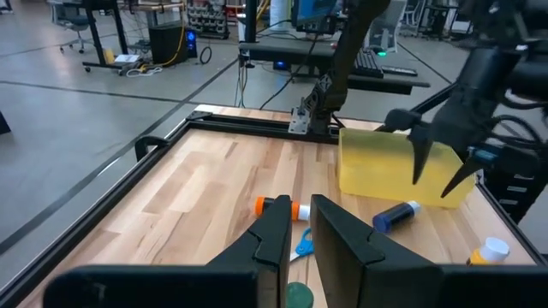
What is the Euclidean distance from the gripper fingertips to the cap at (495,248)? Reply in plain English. The distance from the fingertips to the cap at (495,248) is 35.7 cm.
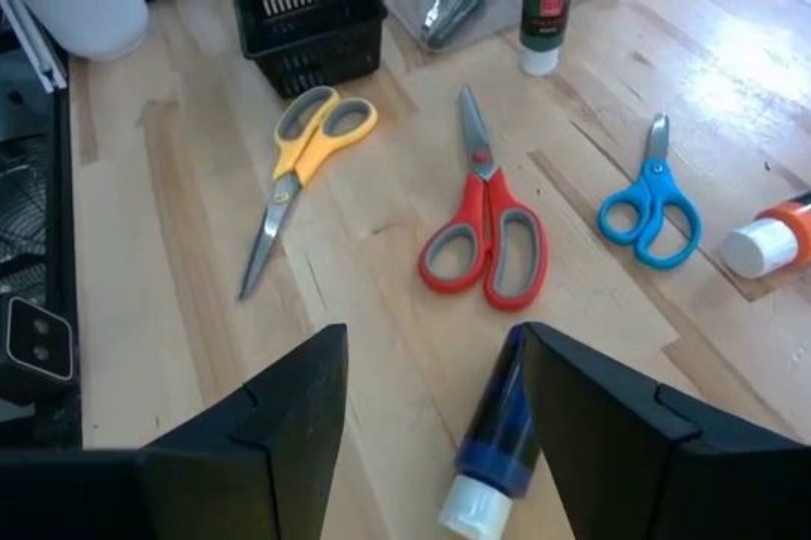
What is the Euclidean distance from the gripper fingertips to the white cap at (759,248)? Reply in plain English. The distance from the fingertips to the white cap at (759,248) is 22.4 cm.
